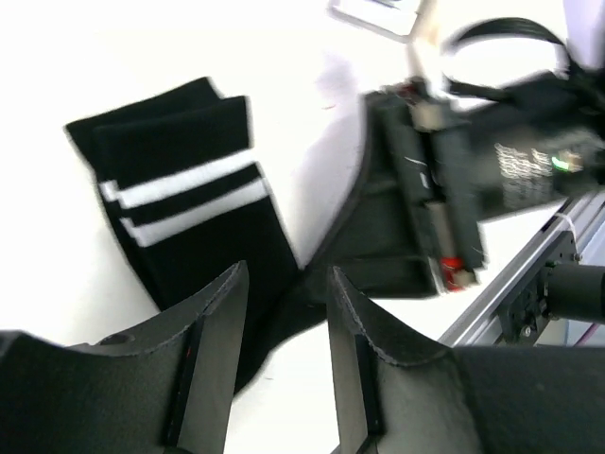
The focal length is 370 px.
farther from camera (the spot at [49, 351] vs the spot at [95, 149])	spot at [95, 149]
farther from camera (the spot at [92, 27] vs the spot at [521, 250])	spot at [521, 250]
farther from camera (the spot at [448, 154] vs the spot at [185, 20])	spot at [185, 20]
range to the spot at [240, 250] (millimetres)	200
